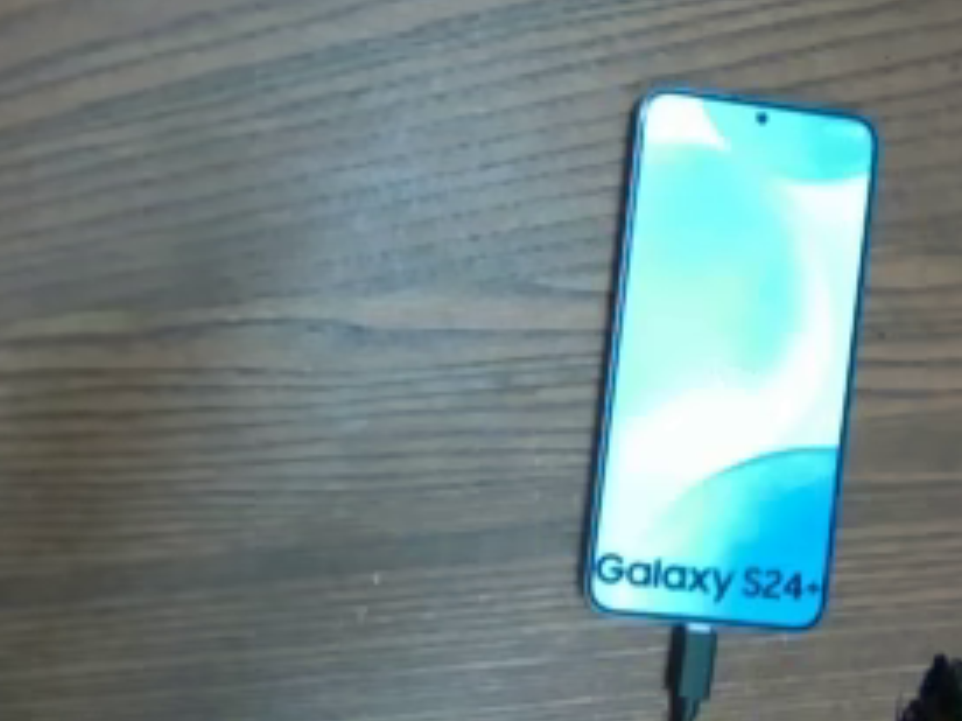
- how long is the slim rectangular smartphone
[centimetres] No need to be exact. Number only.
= 16
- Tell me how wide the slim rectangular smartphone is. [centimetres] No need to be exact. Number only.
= 7
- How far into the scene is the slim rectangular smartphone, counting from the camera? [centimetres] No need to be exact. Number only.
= 34
